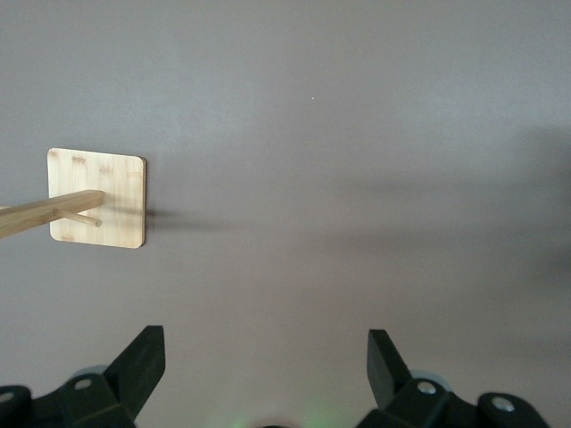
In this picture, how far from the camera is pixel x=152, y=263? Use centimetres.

62.2cm

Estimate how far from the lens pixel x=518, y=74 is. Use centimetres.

55.7cm

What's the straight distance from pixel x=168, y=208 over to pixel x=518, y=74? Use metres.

0.625m

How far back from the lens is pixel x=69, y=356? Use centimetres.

65.9cm

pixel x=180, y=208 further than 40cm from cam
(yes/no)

yes

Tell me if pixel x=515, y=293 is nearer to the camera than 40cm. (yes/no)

no

